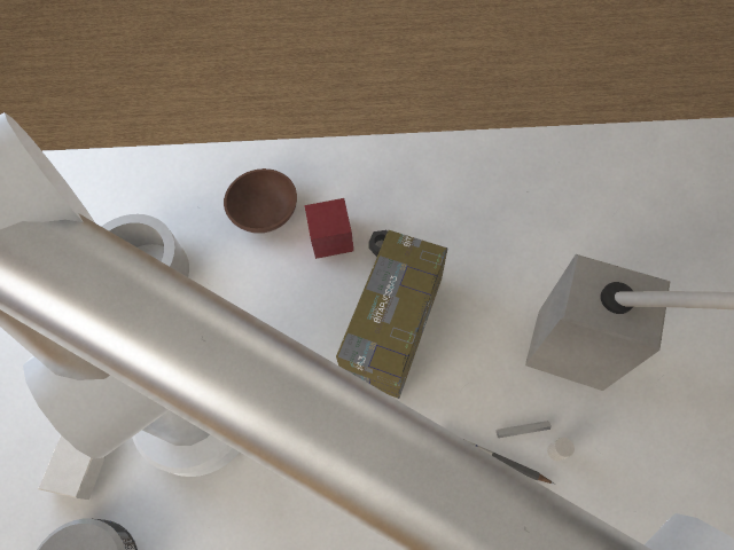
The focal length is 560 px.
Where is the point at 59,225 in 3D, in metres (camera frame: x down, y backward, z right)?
(-0.026, -0.289, -0.158)

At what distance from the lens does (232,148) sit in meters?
0.701

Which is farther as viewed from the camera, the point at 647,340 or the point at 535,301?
the point at 535,301

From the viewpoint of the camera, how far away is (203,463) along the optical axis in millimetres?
505

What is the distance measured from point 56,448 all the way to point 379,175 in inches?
17.33

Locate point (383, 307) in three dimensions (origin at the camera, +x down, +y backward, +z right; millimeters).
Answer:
(30, -521, 15)

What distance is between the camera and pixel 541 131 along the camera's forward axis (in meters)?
0.696

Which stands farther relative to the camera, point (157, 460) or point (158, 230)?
point (158, 230)

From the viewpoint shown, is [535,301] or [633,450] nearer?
[633,450]

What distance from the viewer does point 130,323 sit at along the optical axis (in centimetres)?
27.5

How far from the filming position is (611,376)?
51.4cm

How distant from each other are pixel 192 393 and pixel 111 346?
0.151ft

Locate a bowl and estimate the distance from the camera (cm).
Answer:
(260, 201), 66.1 cm

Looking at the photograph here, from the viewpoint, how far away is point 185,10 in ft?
6.292

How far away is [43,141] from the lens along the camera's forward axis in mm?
1693

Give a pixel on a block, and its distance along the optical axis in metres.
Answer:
(329, 228), 0.595 metres

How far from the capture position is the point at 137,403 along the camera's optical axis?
36.8 centimetres

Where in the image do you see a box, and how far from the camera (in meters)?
(392, 312), 0.519 meters

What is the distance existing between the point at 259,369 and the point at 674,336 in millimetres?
475

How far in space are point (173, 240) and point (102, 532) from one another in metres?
0.280
